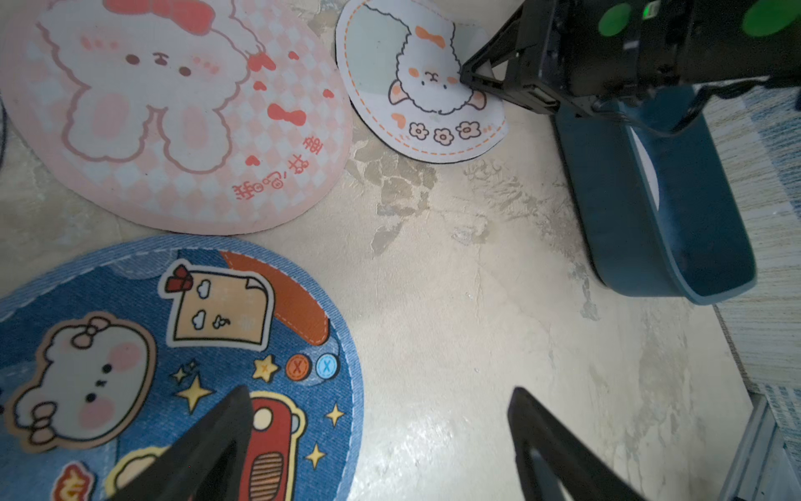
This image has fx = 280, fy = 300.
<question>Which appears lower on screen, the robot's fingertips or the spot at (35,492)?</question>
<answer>the spot at (35,492)</answer>
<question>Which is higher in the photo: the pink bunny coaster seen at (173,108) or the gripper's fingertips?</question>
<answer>the pink bunny coaster seen at (173,108)</answer>
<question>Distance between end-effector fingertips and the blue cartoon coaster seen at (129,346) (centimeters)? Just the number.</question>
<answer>12.4</answer>
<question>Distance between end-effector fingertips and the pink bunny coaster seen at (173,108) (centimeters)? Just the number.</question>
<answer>18.3</answer>
